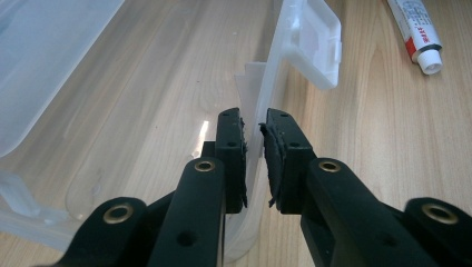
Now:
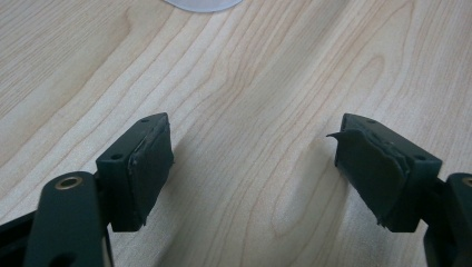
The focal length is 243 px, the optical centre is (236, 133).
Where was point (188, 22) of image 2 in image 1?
out of view
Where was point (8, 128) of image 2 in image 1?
out of view
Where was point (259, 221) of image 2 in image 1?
out of view
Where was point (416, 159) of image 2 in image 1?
on the gripper
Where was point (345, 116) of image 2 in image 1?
on the gripper
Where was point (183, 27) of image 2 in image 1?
out of view
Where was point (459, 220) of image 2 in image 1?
on the gripper
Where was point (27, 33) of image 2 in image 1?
out of view
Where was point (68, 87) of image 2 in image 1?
out of view
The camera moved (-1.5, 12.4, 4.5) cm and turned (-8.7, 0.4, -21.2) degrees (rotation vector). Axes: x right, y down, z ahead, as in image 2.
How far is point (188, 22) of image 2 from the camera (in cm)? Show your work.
Match in image 1: out of view, so can't triangulate
Depth ≈ 13.4 cm
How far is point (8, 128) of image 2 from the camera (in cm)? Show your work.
Match in image 1: out of view, so can't triangulate
Depth ≈ 11.1 cm
